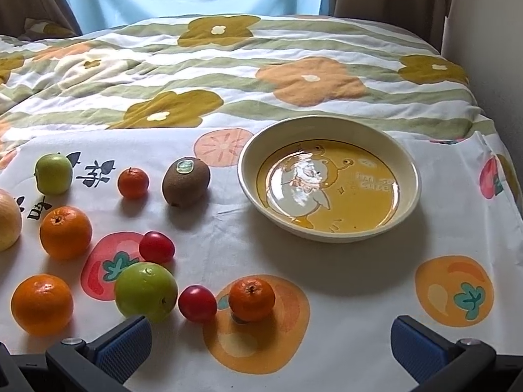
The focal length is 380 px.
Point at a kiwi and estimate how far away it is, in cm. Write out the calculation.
Location: (186, 180)
Endpoints: (173, 206), (197, 158)
Size in the image = √((197 − 173)² + (206 − 158)²) = 54 px
Physical size ≈ 5.9 cm
Distance from the camera = focal length × physical size ÷ size in the image = 380 × 5.9 ÷ 54 = 41.5 cm
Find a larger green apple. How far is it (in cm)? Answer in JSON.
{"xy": [144, 287], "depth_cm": 29.1}
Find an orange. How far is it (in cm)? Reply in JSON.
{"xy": [41, 305], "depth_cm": 27.8}
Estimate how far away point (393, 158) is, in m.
0.427
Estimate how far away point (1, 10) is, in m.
1.243
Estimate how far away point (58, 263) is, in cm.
35.7
